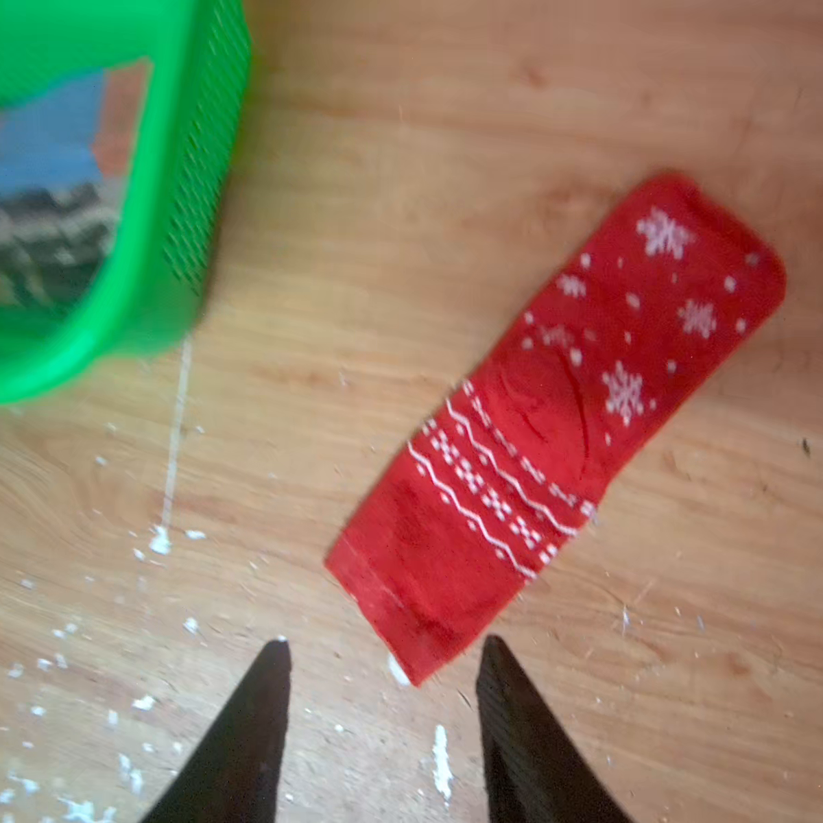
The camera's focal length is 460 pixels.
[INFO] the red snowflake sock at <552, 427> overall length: 0.246 meters
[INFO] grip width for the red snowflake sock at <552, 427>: 0.079 meters
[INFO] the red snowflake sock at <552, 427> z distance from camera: 0.211 meters
